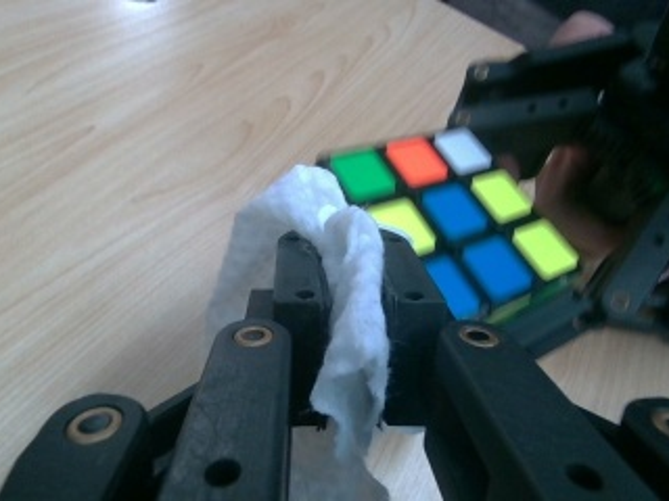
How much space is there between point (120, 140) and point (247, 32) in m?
0.160

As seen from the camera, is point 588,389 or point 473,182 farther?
point 588,389

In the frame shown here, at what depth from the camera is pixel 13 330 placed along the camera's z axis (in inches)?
7.07

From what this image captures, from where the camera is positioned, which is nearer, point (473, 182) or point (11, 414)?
point (473, 182)

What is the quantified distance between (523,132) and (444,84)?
24.7 cm

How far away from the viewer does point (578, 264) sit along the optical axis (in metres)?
0.126

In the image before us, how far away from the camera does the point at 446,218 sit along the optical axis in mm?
122

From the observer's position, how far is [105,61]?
11.51 inches

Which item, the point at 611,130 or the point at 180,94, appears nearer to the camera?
the point at 611,130

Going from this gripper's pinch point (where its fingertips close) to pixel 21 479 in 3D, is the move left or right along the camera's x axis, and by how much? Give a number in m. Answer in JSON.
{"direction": "left", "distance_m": 0.034}

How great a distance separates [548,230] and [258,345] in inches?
3.73

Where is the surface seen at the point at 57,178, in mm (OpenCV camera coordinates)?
(-147, -38, 229)

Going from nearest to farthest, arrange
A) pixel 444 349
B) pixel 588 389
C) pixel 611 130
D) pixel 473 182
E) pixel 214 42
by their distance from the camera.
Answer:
pixel 444 349, pixel 473 182, pixel 611 130, pixel 588 389, pixel 214 42

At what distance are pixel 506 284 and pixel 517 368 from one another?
0.052 meters

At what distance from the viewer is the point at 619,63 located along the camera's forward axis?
167 millimetres

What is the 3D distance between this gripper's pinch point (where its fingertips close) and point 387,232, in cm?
1.8

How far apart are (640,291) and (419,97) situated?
0.269 metres

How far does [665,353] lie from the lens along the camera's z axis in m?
0.281

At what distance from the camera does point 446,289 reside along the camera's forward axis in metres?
0.111

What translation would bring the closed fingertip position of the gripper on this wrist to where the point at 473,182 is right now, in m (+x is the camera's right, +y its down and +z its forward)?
(0.039, -0.027, 0.019)

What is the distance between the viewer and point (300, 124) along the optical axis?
1.012 ft

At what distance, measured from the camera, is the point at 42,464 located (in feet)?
0.157

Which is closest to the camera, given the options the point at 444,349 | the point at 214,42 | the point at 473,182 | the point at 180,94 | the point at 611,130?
the point at 444,349

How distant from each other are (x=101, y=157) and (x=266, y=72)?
0.473 ft

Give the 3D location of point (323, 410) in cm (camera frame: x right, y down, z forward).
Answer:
(-0.2, 2.7, 7.6)

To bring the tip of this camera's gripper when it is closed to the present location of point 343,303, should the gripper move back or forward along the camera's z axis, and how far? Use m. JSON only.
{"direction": "back", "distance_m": 0.031}

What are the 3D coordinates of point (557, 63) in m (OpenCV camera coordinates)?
(0.078, -0.066, 0.165)
